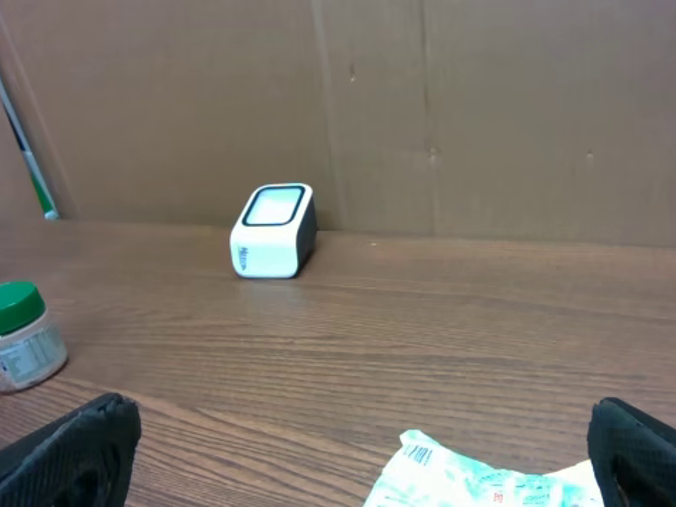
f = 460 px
What would it take, sideways and vertically, for the arm to point at the green packet, in centimeters?
3.4 centimetres to the right, 16.3 centimetres down.
Give the distance from the end effector fingertips to the jar. Measure in centimeters.
44.0 centimetres.
Quick check: fingertips to the green packet, along the approach axis, how far, in centimeters?
11.8 centimetres.
